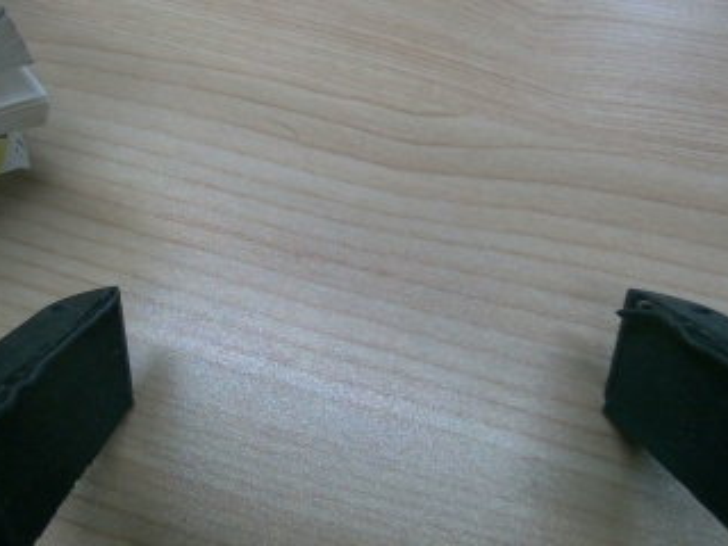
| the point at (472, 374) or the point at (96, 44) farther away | the point at (96, 44) |
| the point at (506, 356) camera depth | 10.2 centimetres |
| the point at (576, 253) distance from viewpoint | 11.3 centimetres |
